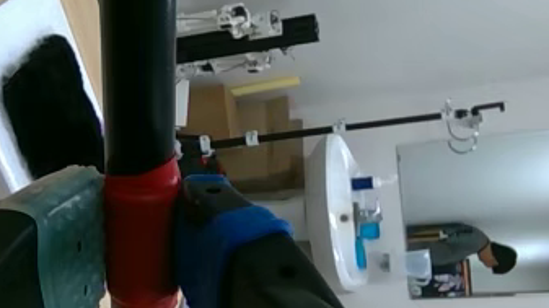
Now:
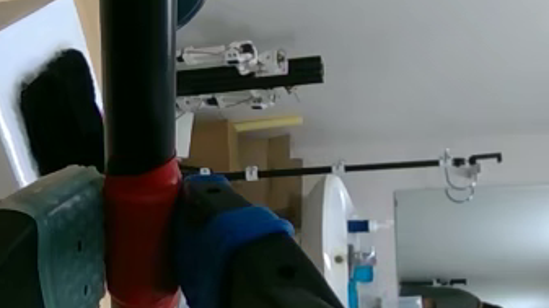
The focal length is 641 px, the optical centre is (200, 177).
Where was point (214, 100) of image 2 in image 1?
[209, 66]
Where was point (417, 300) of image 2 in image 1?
[425, 254]
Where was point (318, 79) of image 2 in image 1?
[313, 37]
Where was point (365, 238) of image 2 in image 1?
[370, 195]
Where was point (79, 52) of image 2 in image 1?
[62, 38]
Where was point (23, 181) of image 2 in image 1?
[13, 180]
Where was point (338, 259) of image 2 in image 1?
[343, 218]
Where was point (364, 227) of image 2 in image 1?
[368, 184]
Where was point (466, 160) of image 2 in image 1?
[469, 111]
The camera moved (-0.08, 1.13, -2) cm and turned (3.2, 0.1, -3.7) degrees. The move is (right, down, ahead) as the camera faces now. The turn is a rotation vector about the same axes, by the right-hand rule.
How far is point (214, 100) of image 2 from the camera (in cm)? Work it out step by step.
Match in image 1: (209, 66)
Lens distortion: small
Corrected for the turn = (209, 66) rotated by (-3.2, -0.1, 3.7) degrees = (214, 103)
Parallax in y = 103 - 100 = 3 px, too small to triangulate
Depth by eye ≈ 218.2 cm
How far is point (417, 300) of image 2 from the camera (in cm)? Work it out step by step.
Match in image 1: (425, 254)
Lens distortion: small
Corrected for the turn = (425, 254) rotated by (-3.2, -0.1, 3.7) degrees = (419, 305)
Parallax in y = 305 - 300 = 5 px, too small to triangulate
Depth by eye ≈ 259.1 cm
